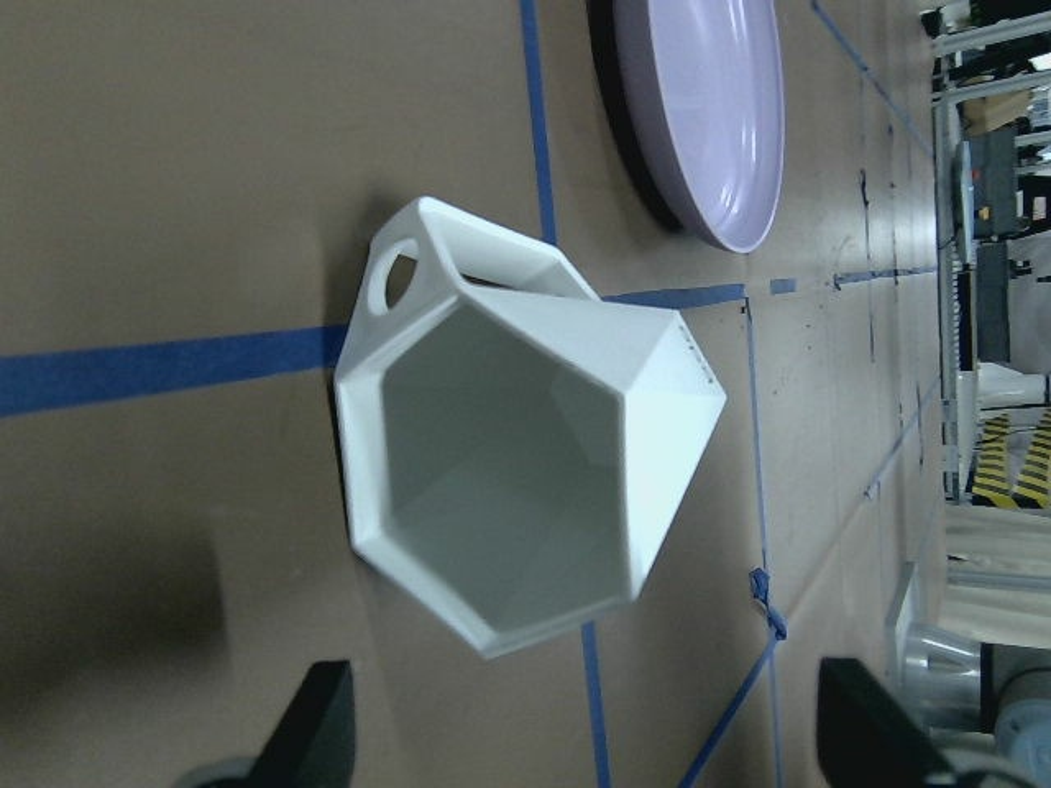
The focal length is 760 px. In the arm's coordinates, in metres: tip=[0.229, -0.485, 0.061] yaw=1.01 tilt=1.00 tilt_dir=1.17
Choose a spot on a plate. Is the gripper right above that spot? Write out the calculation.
Plate: at (698, 58)
Going straight down, the gripper lands at: (483, 649)
Offset right in the image ≈ 0.234 m
Offset up in the image ≈ 0.242 m
Image right, in the arm's axes = (cos(yaw), sin(yaw)) = (cos(1.01), sin(1.01)) = (0.532, 0.847)
Image up, in the arm's axes = (-sin(yaw), cos(yaw)) = (-0.847, 0.532)
Move = offset right · image right + offset up · image up = 0.234 · (0.532, 0.847) + 0.242 · (-0.847, 0.532) = (-0.080, 0.327) m
Target = tip + move = (0.229, -0.485) + (-0.080, 0.327) = (0.149, -0.158) m
Distance to move = √((-0.080)² + 0.327²) = 0.337 m
Lined up (within 0.02 m)? 0.337 ≥ 0.02, so no
